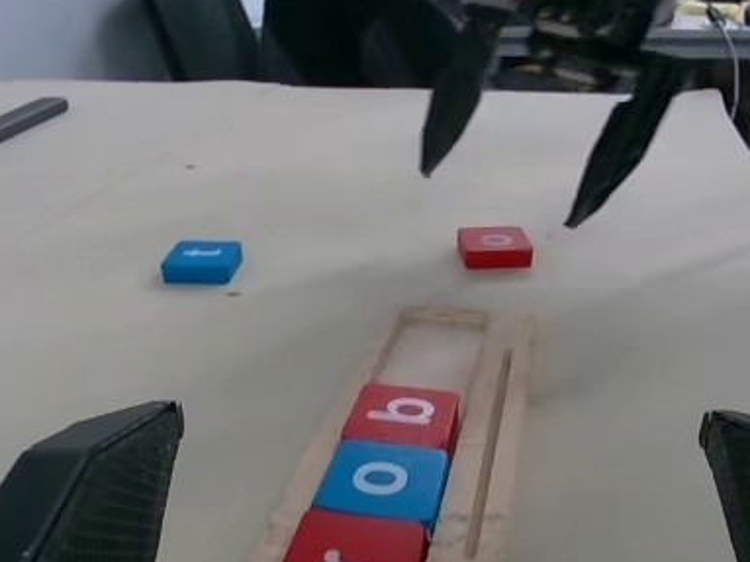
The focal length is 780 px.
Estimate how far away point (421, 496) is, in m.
0.22
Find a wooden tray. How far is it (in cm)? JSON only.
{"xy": [470, 353], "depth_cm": 31.0}
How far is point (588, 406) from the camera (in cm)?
28.1
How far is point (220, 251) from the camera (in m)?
0.39
